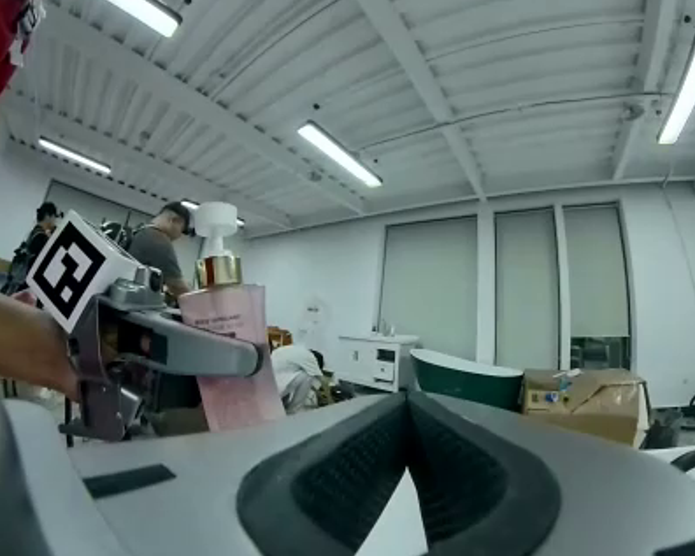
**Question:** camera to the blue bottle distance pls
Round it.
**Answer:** No blue bottle in view, so I can't say.

**Question:** I need to know if the spot at [311, 253] is closer than 1200 centimetres to the camera. Answer yes or no.
**Answer:** Yes

**Question:** Between the bottle and the spot at [485, 21], which is further from where the shot was taken?
**Answer:** The spot at [485, 21]

**Question:** Which is farther out, the spot at [283, 265] or the spot at [274, 120]?
**Answer:** The spot at [283, 265]

